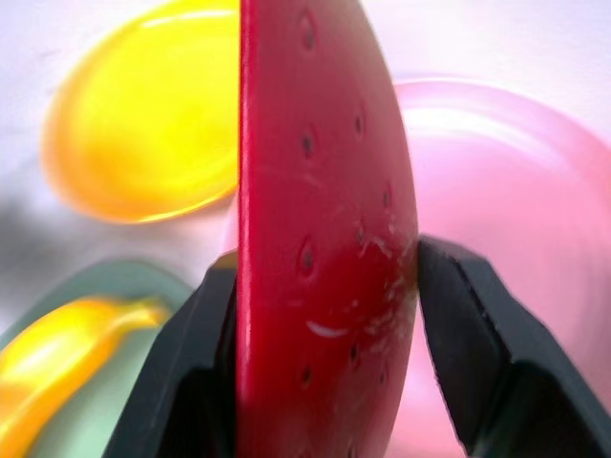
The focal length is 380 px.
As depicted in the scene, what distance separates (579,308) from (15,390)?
27.2 cm

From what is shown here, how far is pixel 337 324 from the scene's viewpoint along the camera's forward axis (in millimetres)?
71

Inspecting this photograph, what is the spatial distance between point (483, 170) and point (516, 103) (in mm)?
48

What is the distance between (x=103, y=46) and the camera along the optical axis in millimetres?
330

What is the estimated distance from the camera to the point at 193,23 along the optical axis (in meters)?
0.326

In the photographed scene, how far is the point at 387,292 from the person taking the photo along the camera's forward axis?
8.7 cm

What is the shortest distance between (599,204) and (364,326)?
0.175m

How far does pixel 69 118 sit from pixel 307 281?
0.317 meters

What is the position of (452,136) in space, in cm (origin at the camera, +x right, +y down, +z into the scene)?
(8.9, -5.4, 21.9)

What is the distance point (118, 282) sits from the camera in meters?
0.238

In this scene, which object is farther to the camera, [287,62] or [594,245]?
[594,245]

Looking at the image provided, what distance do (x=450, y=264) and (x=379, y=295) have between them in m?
0.017

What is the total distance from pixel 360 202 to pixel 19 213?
1.025 feet

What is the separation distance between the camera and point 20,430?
0.182 m

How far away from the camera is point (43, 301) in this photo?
0.249m

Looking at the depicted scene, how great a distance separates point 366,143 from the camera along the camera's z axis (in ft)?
0.262

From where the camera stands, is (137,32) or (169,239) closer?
(169,239)

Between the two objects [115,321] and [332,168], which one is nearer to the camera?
[332,168]

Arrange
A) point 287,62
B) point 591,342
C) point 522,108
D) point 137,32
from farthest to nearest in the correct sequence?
point 137,32
point 522,108
point 591,342
point 287,62

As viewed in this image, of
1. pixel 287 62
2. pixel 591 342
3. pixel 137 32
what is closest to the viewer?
pixel 287 62

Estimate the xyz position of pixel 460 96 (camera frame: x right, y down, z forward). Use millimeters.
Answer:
(97, -80, 227)

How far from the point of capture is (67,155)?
0.934 feet

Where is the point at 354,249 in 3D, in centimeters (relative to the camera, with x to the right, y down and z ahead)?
(1.1, 0.4, 7.5)
